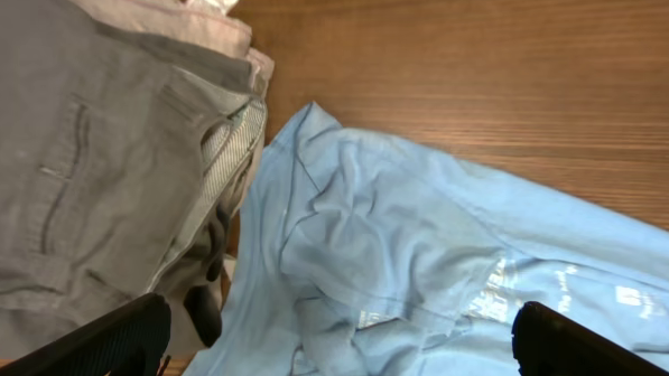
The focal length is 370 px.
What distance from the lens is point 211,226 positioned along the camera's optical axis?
0.920 feet

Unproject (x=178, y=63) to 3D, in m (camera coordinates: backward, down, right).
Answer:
(-0.264, -0.090, -0.112)

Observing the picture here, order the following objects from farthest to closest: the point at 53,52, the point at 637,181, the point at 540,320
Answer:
the point at 637,181 → the point at 53,52 → the point at 540,320

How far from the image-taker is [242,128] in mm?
280

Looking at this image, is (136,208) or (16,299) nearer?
(136,208)

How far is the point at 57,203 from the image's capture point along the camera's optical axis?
277mm

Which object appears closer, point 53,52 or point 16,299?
point 53,52

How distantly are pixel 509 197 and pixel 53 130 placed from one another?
37.4 cm

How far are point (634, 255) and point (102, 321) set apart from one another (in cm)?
40.9

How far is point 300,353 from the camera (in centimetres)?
33.2

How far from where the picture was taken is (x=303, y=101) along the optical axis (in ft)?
1.115

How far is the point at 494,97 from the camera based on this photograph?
0.333m

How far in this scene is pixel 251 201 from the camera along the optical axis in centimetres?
33.9

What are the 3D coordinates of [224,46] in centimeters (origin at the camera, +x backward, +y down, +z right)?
(-30.3, -11.8, -9.1)

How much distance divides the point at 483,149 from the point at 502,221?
68 mm

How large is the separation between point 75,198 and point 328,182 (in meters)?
0.198

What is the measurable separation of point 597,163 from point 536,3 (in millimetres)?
161

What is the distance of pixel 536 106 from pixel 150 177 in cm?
33.3

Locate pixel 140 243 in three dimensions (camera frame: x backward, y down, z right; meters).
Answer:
(-0.262, 0.039, -0.138)

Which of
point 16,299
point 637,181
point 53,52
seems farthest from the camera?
point 637,181

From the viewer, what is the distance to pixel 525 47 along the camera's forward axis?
333 mm

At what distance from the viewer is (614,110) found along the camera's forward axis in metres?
0.328

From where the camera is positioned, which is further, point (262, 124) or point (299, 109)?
point (299, 109)
